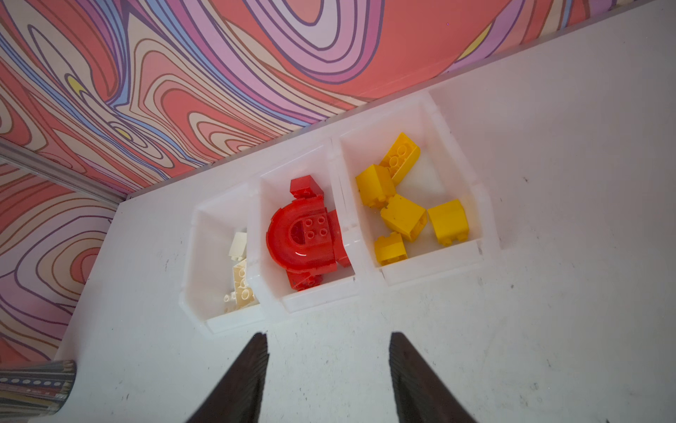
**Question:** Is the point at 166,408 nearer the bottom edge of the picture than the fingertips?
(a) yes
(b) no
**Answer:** a

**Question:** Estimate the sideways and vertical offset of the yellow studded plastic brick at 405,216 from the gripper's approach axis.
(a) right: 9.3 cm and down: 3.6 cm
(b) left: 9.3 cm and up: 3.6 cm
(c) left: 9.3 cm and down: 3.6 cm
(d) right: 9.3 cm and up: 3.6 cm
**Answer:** a

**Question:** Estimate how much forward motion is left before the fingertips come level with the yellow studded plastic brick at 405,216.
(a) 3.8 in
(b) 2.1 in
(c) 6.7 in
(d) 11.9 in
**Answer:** c

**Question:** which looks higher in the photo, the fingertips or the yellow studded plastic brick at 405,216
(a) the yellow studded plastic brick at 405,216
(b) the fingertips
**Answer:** a

